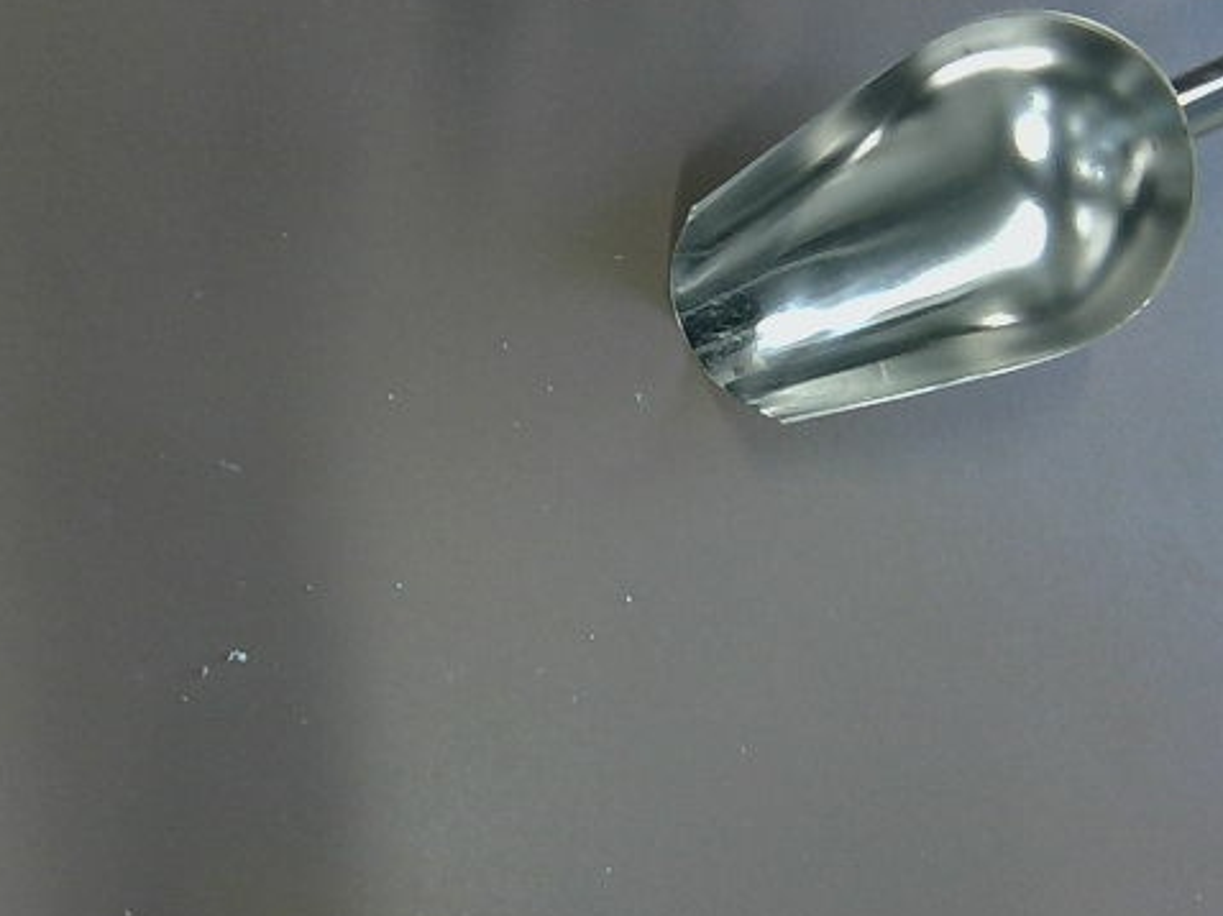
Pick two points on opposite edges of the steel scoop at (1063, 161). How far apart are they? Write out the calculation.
True span ~ 9.3 cm
Endpoints: (995, 16), (1134, 312)
Span in pixels = sqrt((1134 - 995)**2 + (312 - 16)**2) = 327 px
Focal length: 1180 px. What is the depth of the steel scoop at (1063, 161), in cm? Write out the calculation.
Depth = focal length * true span / span in pixels = 1180 * 9.3 / 327 = 33.6 cm
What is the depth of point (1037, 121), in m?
0.33
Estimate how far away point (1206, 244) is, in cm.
38.0
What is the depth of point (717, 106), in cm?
36.2
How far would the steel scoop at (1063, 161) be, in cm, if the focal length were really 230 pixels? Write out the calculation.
Depth = focal length * true span / span in pixels = 230 * 9.3 / 327 = 6.5 cm
